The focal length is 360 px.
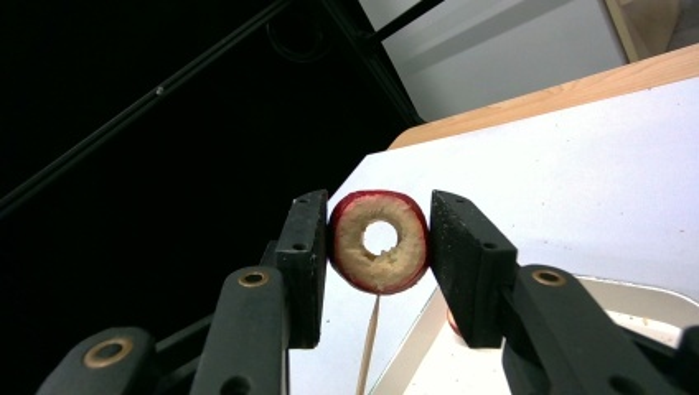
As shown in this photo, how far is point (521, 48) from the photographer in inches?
52.41

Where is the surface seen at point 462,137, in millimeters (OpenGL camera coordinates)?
(144, 76, -453)

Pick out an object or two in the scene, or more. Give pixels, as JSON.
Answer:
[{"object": "ring-shaped fruit slice", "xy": [379, 241]}]

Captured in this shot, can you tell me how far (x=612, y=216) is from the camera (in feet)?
0.761

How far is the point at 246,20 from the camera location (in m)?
1.184

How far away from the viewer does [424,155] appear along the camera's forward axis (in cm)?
48.6

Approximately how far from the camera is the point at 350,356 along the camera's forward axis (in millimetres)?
290

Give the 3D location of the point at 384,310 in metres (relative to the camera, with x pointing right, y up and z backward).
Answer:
(0.031, -0.097, -0.306)

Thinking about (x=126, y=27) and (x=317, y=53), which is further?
(x=317, y=53)

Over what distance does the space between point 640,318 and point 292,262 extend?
0.637ft

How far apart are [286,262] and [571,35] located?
1.484 m

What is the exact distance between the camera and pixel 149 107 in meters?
1.041

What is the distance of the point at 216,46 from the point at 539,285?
1255 mm

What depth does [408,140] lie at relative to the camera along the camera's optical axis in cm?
59.8

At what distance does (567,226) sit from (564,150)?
0.093 metres

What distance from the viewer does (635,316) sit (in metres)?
0.178

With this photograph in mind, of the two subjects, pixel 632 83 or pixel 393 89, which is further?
pixel 393 89

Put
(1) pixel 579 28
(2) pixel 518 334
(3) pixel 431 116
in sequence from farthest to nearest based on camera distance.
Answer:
(3) pixel 431 116 → (1) pixel 579 28 → (2) pixel 518 334
